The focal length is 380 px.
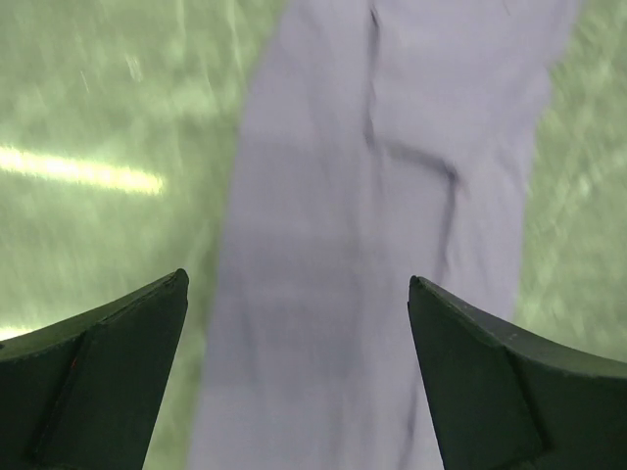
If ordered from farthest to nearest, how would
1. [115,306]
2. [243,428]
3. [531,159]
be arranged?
[531,159], [243,428], [115,306]

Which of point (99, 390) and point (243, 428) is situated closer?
point (99, 390)

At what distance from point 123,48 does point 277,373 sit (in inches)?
9.20

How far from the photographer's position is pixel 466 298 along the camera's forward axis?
32.5 cm

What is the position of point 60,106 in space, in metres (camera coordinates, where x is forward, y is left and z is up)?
(0.223, 0.148, 0.077)

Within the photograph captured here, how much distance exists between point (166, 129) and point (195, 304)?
115 millimetres

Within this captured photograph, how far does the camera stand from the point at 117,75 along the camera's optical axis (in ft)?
0.76

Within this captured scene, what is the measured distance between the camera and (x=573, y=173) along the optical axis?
14.59 inches

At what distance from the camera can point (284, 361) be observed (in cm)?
27.1

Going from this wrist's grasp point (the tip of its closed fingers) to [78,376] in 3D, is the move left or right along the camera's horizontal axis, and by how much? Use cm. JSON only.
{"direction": "left", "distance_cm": 4.4}

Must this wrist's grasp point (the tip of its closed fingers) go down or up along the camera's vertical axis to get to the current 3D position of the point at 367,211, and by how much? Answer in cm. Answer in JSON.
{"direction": "up", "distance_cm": 3.8}

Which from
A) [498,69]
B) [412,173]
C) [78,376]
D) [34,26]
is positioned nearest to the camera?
[78,376]

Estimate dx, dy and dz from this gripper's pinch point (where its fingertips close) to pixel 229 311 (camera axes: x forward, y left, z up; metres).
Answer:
(0.106, 0.049, -0.032)

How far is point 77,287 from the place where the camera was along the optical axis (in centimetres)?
23.1

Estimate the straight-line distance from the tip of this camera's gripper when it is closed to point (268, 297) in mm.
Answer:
120

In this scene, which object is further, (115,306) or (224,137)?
(224,137)

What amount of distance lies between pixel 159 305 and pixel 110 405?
34 millimetres

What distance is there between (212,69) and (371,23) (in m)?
0.13

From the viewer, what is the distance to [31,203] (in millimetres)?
221

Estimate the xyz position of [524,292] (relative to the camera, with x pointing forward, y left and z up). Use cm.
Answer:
(35.6, -19.9, -5.1)

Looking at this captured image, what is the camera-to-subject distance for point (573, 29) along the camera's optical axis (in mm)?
359

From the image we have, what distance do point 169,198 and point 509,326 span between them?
21.2 cm

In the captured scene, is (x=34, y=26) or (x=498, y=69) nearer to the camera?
(x=34, y=26)

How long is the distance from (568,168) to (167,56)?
1.204 feet

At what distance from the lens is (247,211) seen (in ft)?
0.85

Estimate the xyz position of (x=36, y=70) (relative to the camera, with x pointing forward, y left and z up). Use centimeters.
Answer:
(21.8, 15.8, 9.6)

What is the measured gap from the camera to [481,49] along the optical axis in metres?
0.32
